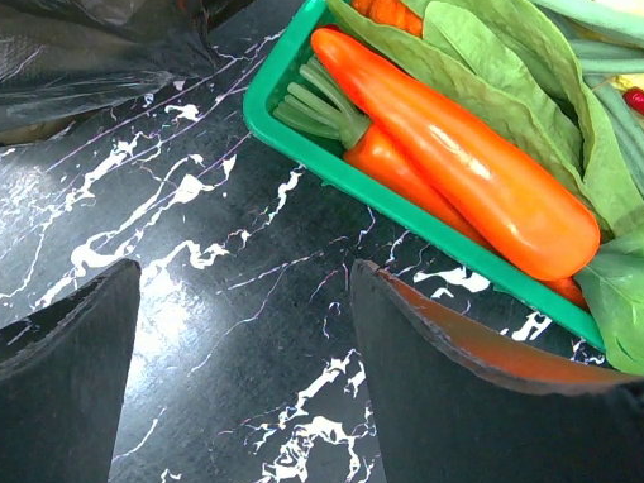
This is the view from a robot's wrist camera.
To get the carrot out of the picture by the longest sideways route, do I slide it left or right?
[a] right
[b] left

b

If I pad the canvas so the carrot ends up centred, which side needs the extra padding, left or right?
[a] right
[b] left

a

